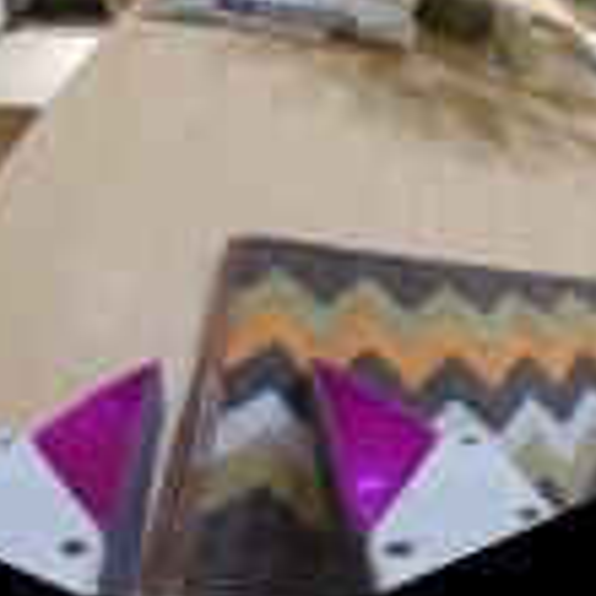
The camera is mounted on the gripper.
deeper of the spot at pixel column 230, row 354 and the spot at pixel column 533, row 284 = the spot at pixel column 533, row 284
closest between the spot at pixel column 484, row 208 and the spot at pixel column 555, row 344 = the spot at pixel column 555, row 344
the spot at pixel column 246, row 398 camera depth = 189 millimeters
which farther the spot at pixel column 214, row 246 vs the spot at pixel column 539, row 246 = the spot at pixel column 539, row 246
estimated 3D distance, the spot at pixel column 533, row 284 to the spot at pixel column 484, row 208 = 75 millimeters
